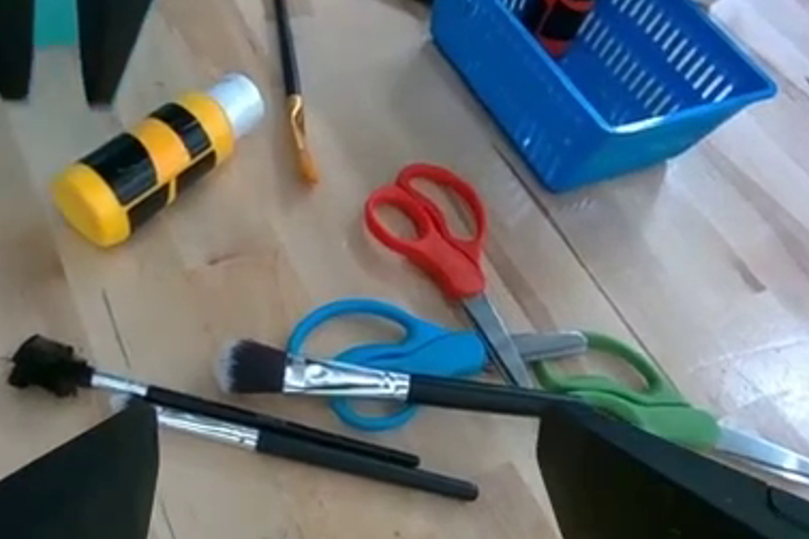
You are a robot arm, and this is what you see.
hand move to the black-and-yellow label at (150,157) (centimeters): left by 7.2, up by 2.0, forward by 18.8
